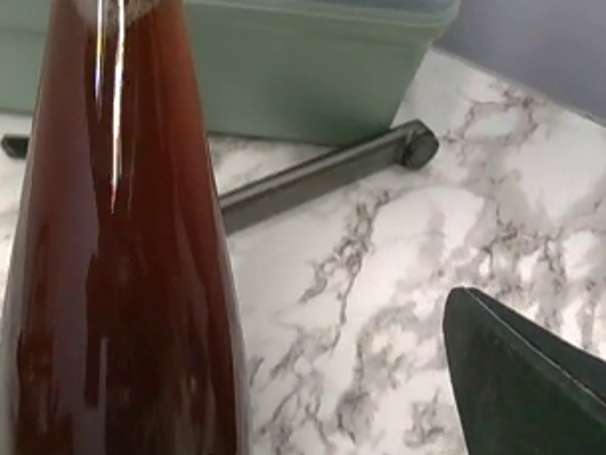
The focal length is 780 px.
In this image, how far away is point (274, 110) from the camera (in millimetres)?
454

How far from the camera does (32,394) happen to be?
0.181 meters

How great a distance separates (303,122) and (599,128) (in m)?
0.220

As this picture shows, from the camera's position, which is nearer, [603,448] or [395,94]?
[603,448]

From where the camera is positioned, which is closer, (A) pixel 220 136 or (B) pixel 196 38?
(B) pixel 196 38

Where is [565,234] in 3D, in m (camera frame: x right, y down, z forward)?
(0.155, 0.004, 0.477)

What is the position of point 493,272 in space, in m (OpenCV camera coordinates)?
(0.106, 0.025, 0.448)

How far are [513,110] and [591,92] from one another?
9.2 centimetres

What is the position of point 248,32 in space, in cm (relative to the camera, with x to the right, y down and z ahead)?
(-2.9, -10.1, 40.3)

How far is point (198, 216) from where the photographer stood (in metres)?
0.192

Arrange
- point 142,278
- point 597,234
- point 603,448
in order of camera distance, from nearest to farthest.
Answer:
point 603,448 < point 142,278 < point 597,234

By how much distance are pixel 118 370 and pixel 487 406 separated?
3.47 inches

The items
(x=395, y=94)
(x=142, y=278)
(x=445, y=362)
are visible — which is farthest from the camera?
(x=395, y=94)

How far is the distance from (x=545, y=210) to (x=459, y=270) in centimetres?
8.2

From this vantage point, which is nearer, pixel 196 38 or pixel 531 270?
pixel 196 38

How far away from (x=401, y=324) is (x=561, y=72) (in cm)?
28.9

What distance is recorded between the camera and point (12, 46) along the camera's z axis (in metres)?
0.411

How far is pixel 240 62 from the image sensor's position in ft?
1.380

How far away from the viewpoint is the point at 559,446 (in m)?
0.099

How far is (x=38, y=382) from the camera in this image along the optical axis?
0.180 m

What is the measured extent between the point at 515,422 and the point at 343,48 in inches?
12.83

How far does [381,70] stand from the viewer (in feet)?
1.421

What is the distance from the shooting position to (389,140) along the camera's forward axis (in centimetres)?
47.0
